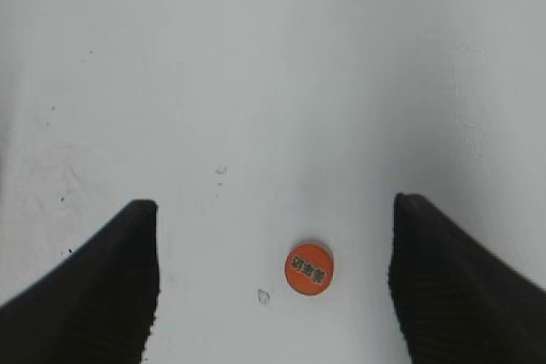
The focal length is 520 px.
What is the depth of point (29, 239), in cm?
34.8
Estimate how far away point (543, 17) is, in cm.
33.6
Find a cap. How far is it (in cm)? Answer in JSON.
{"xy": [309, 268], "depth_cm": 30.5}
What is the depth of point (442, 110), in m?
0.330
